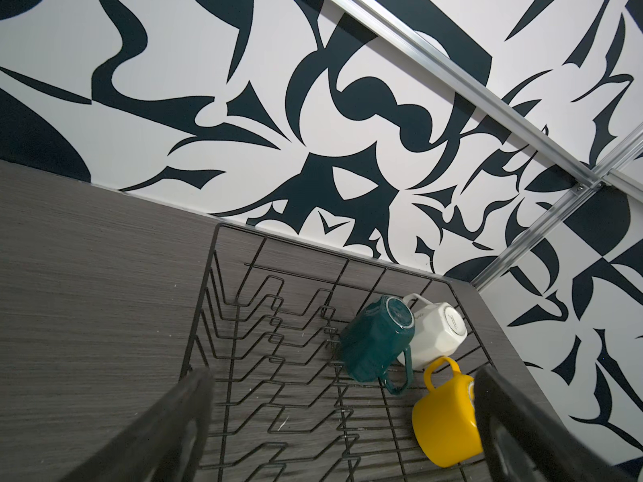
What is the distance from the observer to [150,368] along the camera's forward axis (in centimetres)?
33.2

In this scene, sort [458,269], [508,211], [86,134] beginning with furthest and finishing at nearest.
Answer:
[458,269], [508,211], [86,134]

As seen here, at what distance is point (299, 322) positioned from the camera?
46.5 centimetres

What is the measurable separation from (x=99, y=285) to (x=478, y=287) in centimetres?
97.5

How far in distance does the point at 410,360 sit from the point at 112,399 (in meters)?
0.350

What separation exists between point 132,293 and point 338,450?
13.16 inches

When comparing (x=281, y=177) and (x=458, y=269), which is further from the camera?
(x=458, y=269)

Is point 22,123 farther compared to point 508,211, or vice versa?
point 508,211

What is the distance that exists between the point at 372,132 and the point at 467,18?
223 mm

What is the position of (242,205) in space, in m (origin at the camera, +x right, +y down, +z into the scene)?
(-0.162, -0.070, 0.574)

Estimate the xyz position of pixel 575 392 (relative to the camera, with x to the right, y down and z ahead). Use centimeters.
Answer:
(63.0, 35.2, 63.2)

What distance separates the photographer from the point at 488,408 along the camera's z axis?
82 mm

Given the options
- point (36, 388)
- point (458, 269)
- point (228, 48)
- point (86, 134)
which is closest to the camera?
point (36, 388)

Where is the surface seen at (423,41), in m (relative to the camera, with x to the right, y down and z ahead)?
(0.160, -0.292, 0.398)

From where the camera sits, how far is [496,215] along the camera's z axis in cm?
72.4

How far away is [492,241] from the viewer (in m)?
0.792

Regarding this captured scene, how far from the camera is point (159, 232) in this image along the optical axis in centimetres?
46.3

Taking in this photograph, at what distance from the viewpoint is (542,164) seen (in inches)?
24.80

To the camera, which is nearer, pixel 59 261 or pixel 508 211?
pixel 59 261

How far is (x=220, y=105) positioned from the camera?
449 mm

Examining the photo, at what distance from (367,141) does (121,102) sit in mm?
411

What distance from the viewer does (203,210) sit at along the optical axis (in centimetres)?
56.6

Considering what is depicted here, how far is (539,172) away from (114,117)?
35.64 inches
